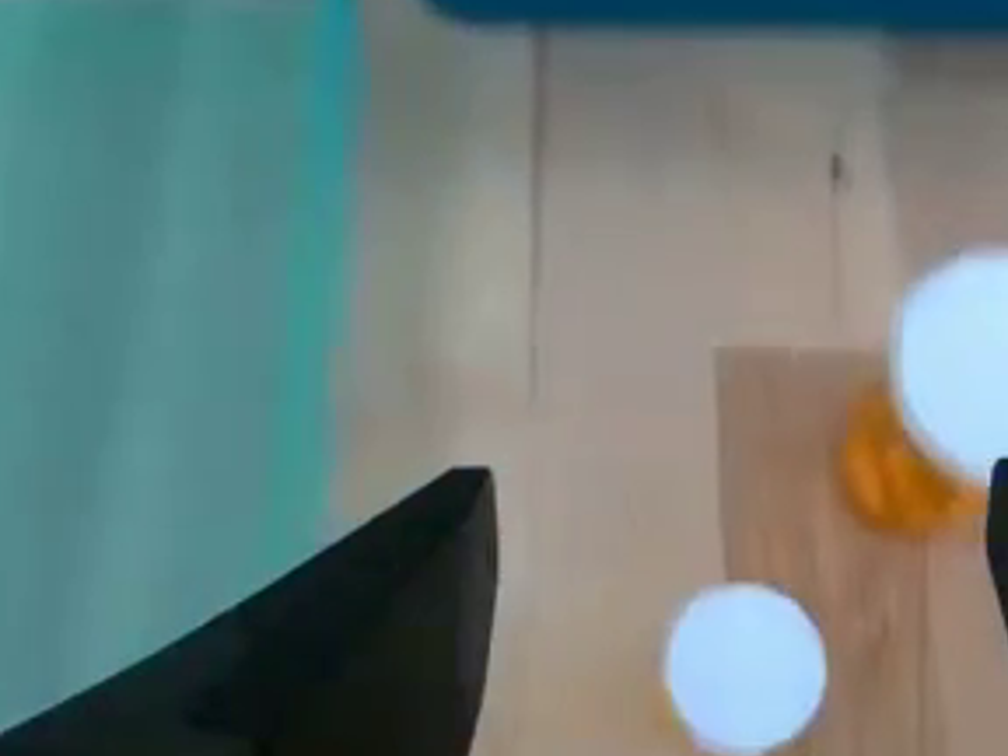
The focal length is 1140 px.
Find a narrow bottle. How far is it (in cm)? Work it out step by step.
Position in the image: (743, 666)
Edge pixels: (663, 670), (824, 670)
Size in pixels = 824 − 663 = 161 px
Physical size ≈ 2.6 cm
Distance = focal length × physical size / size in pixels = 1140 × 2.6 / 161 = 18.4 cm
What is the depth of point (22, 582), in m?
0.236
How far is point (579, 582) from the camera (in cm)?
24.6
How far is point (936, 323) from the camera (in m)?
0.203
